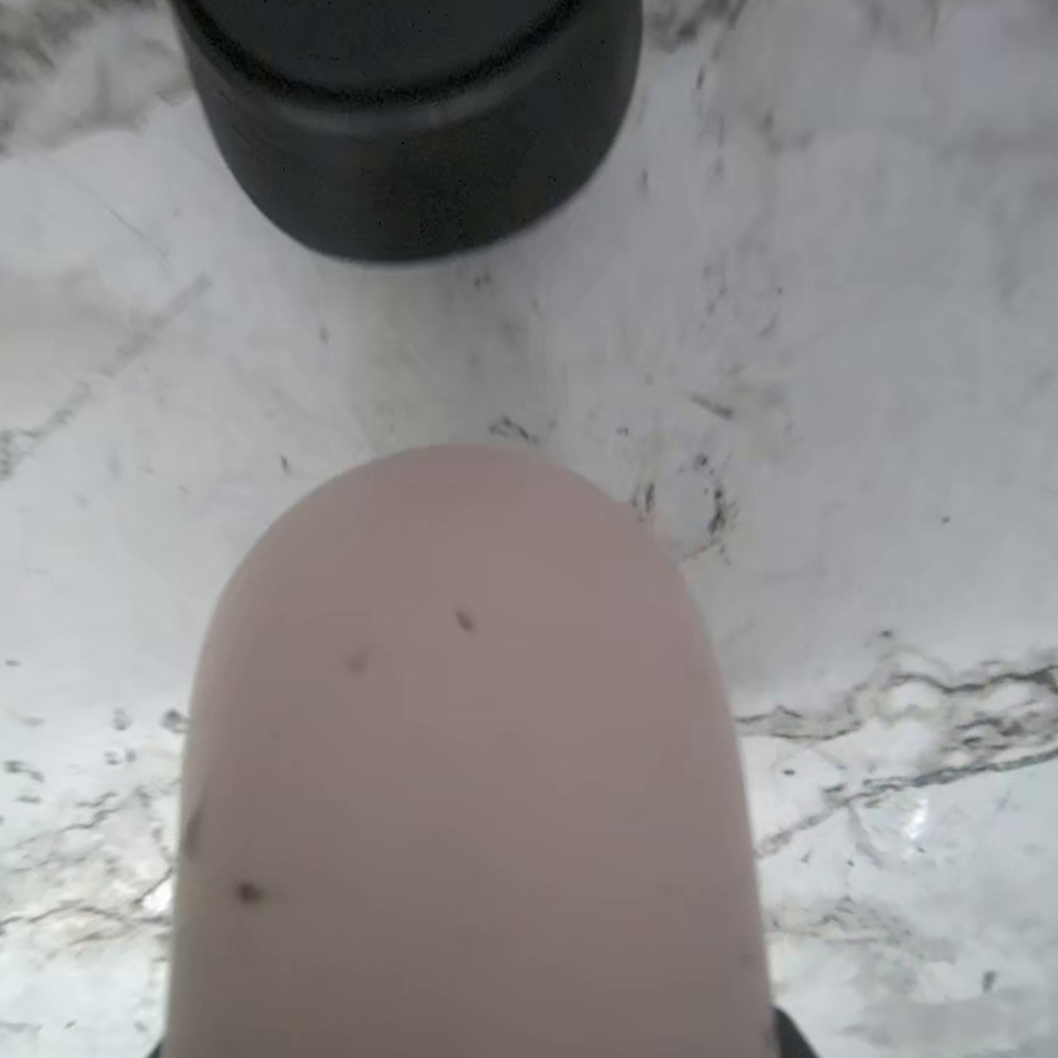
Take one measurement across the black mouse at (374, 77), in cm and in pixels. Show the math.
True size: about 5.4 cm
Endpoints: (192, 77), (634, 77)
Size in pixels = 634 - 192 = 442 px
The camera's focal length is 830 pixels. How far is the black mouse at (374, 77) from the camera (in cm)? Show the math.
Distance = focal length * true size / size in pixels = 830 * 5.4 / 442 = 10.1 cm
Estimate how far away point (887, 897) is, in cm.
14.9
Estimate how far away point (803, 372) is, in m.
0.128
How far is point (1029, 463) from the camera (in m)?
0.132
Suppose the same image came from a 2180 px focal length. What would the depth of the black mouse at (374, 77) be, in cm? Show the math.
Distance = focal length * true size / size in pixels = 2180 * 5.4 / 442 = 26.6 cm
